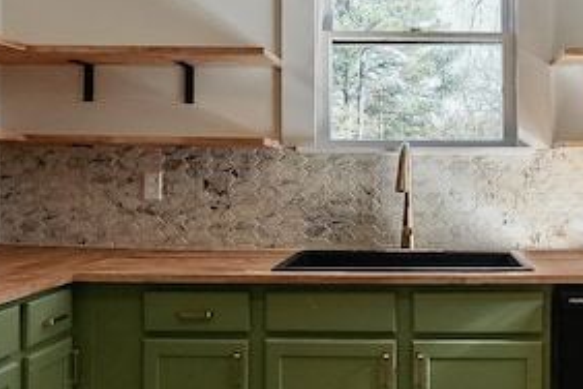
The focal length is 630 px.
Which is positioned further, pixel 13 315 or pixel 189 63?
pixel 189 63

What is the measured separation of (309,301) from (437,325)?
0.43m

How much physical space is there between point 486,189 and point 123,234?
153 cm

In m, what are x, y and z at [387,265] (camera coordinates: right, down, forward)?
(0.38, 0.28, 2.46)

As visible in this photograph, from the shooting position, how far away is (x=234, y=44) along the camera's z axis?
107 inches

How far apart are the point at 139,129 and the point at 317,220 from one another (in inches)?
32.9

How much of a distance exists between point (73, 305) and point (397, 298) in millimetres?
1070

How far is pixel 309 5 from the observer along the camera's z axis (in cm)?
262

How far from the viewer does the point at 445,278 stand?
2000 millimetres

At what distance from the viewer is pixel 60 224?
2.95 meters

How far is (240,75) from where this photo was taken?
2.73 m

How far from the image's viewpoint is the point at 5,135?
8.40 feet

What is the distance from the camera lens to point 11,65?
2.95m

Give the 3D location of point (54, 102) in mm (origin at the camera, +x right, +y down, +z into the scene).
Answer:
(-952, -396, 2931)

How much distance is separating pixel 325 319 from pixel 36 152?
1.54 meters

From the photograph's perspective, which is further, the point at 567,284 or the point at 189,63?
the point at 189,63

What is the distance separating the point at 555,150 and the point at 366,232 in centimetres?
85

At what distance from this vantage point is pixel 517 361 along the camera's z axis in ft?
6.54

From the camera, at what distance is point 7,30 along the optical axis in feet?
9.63

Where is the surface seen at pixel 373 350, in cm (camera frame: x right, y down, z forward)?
(28, 51, 209)
